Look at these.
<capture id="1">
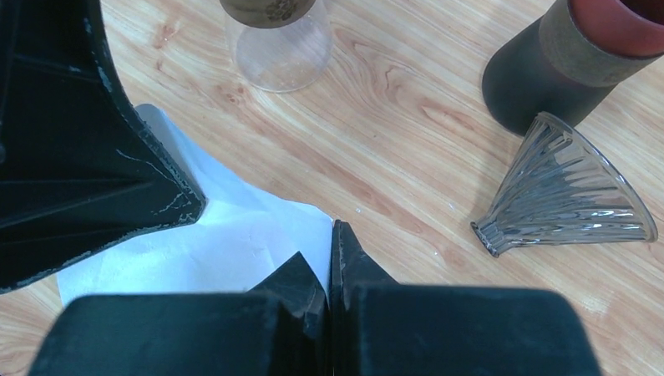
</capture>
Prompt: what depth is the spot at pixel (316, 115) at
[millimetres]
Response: 306 millimetres

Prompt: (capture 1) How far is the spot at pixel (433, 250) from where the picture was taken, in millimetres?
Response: 282 millimetres

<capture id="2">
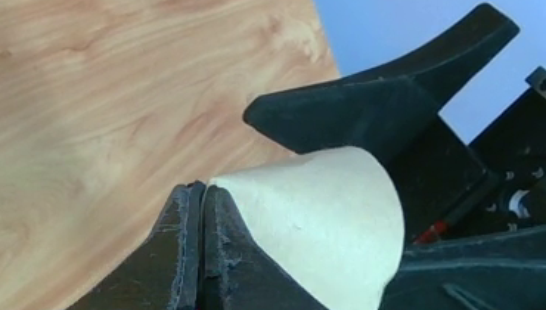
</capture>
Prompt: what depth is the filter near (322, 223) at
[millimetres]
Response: 180 millimetres

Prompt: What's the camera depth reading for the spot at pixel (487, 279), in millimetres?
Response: 199 millimetres

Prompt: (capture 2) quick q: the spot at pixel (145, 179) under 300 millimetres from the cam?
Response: no

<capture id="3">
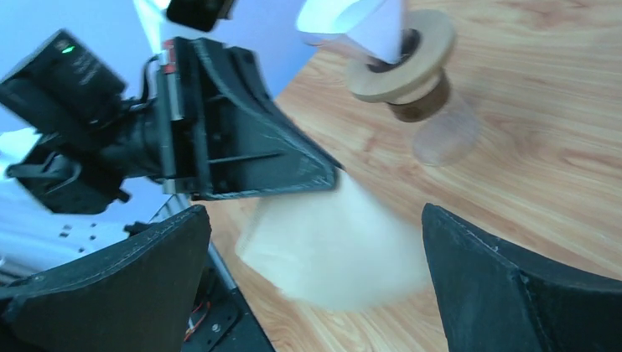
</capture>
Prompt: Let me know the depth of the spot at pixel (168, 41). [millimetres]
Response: 213 millimetres

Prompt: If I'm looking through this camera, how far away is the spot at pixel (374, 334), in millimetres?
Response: 368 millimetres

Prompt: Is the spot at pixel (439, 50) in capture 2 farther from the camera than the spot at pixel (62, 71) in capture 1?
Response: yes

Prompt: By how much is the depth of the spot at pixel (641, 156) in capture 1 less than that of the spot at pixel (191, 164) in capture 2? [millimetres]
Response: 177 millimetres

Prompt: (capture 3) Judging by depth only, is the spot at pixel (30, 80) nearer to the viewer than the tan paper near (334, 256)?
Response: no

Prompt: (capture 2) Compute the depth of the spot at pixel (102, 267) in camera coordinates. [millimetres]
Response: 387 millimetres

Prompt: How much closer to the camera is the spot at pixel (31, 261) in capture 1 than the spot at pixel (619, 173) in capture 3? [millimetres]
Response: 216 millimetres

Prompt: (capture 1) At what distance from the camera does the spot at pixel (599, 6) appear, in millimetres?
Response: 192 millimetres

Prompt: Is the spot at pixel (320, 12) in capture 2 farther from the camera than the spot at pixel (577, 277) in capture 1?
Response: yes

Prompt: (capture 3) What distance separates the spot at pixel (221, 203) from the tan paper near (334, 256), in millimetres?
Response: 507 millimetres

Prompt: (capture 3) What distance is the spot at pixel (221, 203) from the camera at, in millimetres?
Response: 671 millimetres

